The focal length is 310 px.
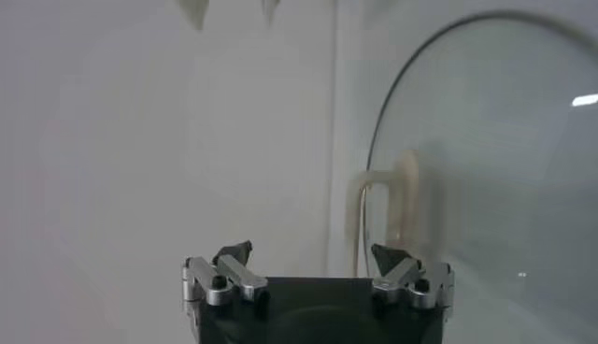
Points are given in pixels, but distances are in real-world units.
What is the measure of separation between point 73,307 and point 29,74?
1.267 ft

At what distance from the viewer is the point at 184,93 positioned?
1.654ft

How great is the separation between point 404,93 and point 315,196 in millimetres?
307

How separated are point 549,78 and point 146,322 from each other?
632 mm

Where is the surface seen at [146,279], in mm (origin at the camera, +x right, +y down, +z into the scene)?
(-267, 182, 527)

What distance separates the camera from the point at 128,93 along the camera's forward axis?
1.624 ft

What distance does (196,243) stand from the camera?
0.531 meters

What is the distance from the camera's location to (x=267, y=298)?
0.150 m

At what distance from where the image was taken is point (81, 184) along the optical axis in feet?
1.640

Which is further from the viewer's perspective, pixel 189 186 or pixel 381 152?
pixel 189 186

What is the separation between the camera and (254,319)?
0.433 ft

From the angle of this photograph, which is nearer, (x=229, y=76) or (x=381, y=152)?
(x=381, y=152)

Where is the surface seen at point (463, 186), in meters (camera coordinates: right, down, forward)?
(0.102, 0.008, 0.191)

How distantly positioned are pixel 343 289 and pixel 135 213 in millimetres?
465

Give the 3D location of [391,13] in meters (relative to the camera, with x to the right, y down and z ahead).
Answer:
(0.090, -0.156, 0.298)

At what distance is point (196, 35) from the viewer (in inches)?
19.60

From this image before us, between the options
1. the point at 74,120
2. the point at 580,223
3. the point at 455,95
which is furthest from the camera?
the point at 74,120

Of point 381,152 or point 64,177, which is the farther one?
point 64,177

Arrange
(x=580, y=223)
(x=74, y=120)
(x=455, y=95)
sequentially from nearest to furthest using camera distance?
1. (x=580, y=223)
2. (x=455, y=95)
3. (x=74, y=120)

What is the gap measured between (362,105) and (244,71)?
9.03 inches

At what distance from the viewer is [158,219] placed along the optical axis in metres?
0.519

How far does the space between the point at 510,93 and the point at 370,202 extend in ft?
0.631

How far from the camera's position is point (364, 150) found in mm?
375
